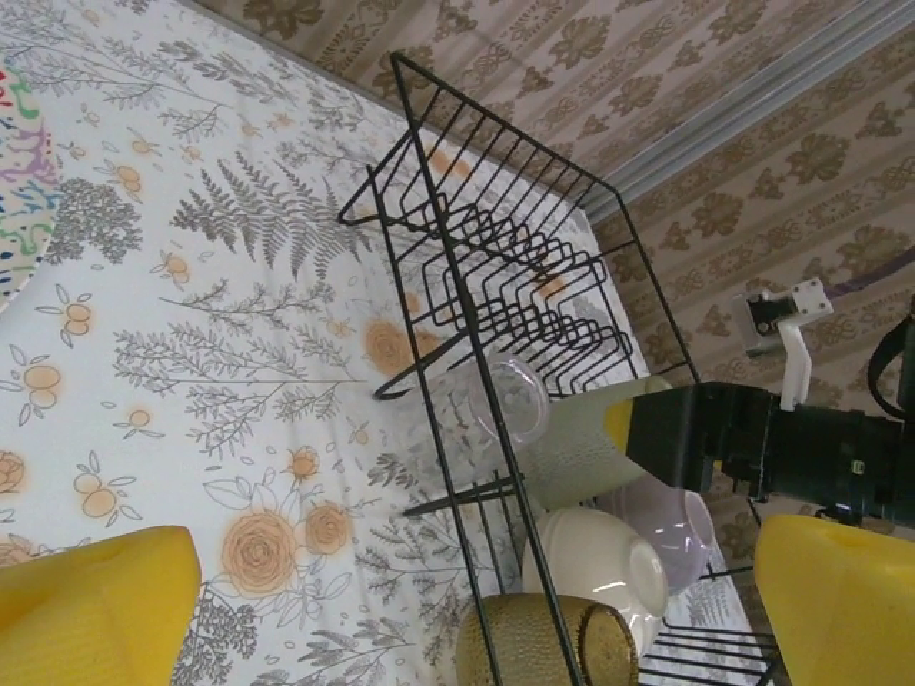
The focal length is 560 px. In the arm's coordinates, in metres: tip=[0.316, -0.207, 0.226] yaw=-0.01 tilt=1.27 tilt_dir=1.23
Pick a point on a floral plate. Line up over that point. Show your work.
Floral plate: pixel (30, 193)
Where the gripper would land: (78, 681)
Offset right in the picture ≈ -0.099 m
Offset up in the picture ≈ 0.183 m
Picture right, in the arm's axes = (cos(yaw), sin(yaw)) = (cos(-0.01), sin(-0.01)) = (1.000, -0.010)
Picture up, in the arm's axes = (-sin(yaw), cos(yaw)) = (0.010, 1.000)
Move = offset right × picture right + offset up × picture up = -0.099 × (1.000, -0.010) + 0.183 × (0.010, 1.000) = (-0.097, 0.184) m
Target = tip + move = (0.316, -0.207) + (-0.097, 0.184) = (0.219, -0.023) m
Distance to move = √((-0.097)² + 0.184²) = 0.208 m
Lined up already (within 0.02 m)? 0.208 ≥ 0.02, so no
